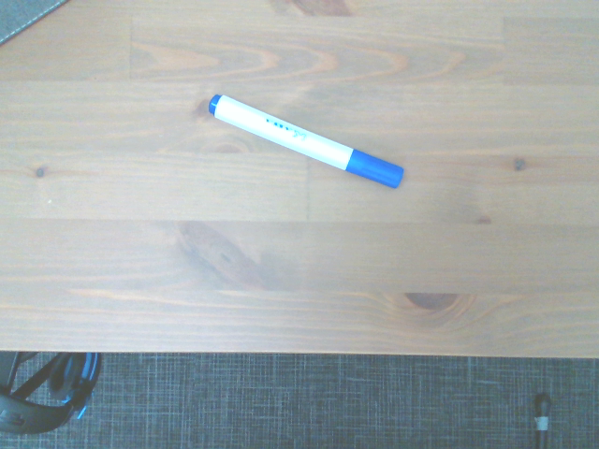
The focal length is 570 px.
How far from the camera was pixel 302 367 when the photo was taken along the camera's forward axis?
1.010m

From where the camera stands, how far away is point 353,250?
0.367 m

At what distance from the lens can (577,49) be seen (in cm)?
36.9

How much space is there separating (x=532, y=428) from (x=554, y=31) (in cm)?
84.3

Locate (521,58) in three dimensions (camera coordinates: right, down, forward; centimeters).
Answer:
(14.2, -10.4, 36.9)

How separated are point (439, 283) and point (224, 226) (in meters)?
0.143

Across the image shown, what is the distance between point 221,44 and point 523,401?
0.892 m

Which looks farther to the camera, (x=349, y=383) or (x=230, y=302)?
(x=349, y=383)

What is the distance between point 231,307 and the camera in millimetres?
367

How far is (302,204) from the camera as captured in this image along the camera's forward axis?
36.9 cm

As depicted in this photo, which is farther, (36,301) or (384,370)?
(384,370)

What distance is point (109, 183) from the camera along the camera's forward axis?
14.66 inches

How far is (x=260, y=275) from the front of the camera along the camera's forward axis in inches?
14.46

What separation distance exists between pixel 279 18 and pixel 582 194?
22.6 centimetres

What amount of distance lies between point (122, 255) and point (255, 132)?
4.64 inches

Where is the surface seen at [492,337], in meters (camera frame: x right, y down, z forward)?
(0.122, 0.075, 0.362)

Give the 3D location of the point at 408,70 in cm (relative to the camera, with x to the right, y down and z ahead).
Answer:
(7.0, -9.7, 37.0)

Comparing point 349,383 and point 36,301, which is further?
point 349,383

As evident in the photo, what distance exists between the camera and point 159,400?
1.011 metres

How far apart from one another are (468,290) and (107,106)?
10.35 inches

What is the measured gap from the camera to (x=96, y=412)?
1.011 metres
